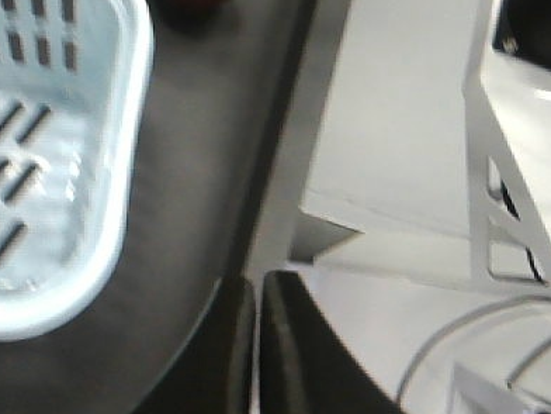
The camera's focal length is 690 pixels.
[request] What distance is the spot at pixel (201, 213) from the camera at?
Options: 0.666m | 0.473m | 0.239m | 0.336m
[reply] 0.473m
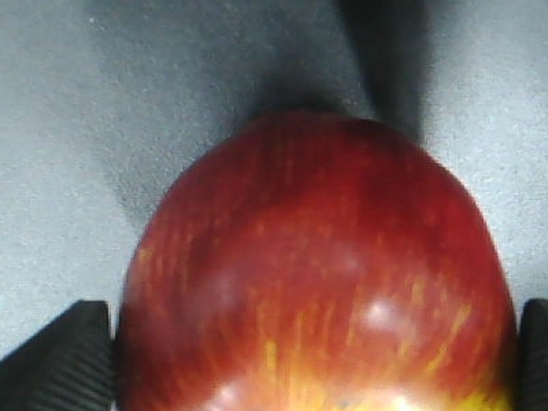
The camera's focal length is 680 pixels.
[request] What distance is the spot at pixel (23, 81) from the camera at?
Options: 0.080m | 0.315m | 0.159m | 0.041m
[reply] 0.159m
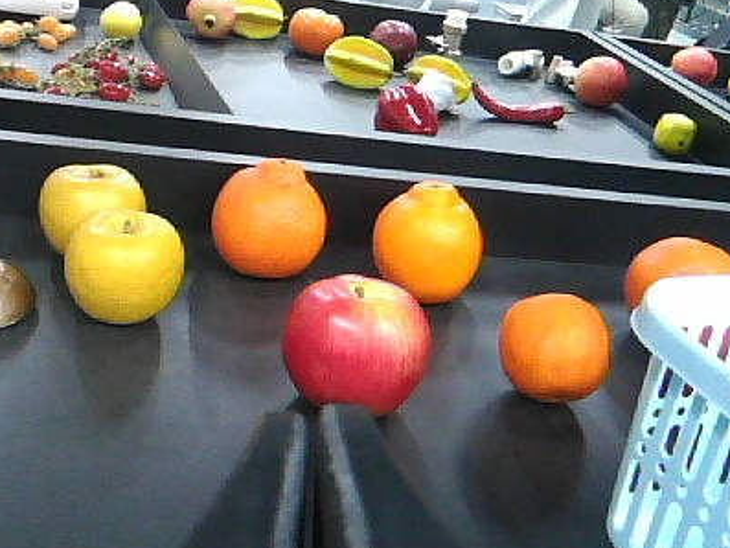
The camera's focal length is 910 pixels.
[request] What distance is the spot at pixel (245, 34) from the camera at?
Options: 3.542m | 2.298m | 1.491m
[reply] 1.491m
